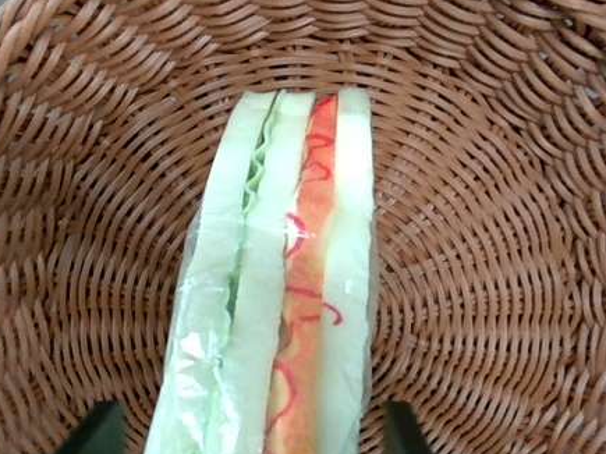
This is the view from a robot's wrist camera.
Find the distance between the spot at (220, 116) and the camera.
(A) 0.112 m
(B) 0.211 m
B
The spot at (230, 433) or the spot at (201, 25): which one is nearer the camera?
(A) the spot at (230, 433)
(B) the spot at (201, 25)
A
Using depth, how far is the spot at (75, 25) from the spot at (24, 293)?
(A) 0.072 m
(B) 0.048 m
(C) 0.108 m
C
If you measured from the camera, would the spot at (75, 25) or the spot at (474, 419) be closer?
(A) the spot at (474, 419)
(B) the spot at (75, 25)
B
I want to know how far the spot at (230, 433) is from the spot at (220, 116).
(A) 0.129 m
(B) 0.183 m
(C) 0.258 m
A
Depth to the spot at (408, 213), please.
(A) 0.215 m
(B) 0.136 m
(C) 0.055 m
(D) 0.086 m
A
